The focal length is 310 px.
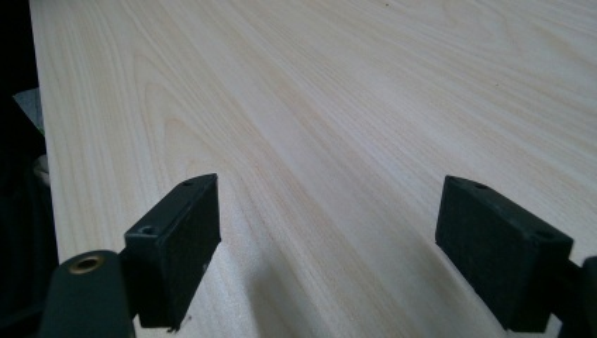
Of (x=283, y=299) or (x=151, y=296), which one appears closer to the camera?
(x=151, y=296)

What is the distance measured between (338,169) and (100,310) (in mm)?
102

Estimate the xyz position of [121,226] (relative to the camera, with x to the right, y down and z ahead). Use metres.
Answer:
(-0.080, 0.026, 0.138)

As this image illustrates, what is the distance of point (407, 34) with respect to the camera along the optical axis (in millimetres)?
176

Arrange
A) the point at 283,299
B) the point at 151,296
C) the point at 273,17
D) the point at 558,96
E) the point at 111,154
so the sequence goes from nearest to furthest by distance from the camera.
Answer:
1. the point at 151,296
2. the point at 283,299
3. the point at 558,96
4. the point at 111,154
5. the point at 273,17

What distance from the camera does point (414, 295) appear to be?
101 millimetres

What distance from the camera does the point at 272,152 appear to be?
145 mm

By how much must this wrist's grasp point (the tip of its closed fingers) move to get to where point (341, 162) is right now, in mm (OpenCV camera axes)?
(10, -9, 23)

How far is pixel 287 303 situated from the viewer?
4.22 inches

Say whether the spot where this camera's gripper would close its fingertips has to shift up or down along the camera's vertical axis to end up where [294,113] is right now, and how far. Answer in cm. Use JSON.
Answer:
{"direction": "up", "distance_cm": 3.5}

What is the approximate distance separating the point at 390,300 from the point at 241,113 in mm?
114

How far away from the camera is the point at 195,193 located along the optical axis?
0.079 metres

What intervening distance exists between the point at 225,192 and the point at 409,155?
0.269 feet

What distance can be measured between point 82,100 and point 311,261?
0.185 meters

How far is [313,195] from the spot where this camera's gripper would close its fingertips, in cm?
1.7

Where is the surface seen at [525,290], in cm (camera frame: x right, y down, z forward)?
(4.7, 2.5, 6.3)

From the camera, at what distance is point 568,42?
0.150 meters

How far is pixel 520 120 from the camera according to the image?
5.16 inches

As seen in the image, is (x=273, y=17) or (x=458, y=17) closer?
(x=458, y=17)

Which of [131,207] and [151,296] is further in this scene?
[131,207]

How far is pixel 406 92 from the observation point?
0.152m

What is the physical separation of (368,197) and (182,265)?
7.8 cm

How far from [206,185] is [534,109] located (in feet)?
0.462

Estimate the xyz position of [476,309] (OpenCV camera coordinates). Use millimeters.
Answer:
(56, 44, 96)

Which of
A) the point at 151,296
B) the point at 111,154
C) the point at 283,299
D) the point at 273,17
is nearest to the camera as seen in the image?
the point at 151,296

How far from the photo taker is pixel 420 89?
0.151 meters

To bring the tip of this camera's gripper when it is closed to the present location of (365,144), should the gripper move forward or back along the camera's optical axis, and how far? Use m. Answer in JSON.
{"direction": "forward", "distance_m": 0.026}
